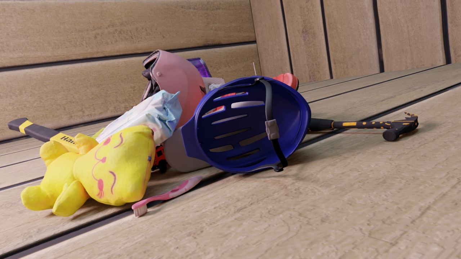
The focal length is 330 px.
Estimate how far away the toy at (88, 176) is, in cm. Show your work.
Opposite edges: (21, 192), (152, 166)
Actual size parallel to the image plane ≈ 20.1 cm
Size in the image = √((152 − 21)² + (192 − 166)²) = 134 px
Depth = focal length × actual size / size in the image = 330 × 20.1 / 134 = 49.5 cm
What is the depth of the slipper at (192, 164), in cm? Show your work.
Opposite edges: (163, 149), (264, 103)
Actual size parallel to the image plane ≈ 21.5 cm
Size in the image = √((264 − 163)² + (149 − 103)²) = 111 px
Depth = focal length × actual size / size in the image = 330 × 21.5 / 111 = 63.9 cm
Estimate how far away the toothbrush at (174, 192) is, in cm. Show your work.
Opposite edges: (133, 211), (202, 177)
Actual size parallel to the image plane ≈ 10.8 cm
Size in the image = √((202 − 133)² + (211 − 177)²) = 77 px
Depth = focal length × actual size / size in the image = 330 × 10.8 / 77 = 46.3 cm
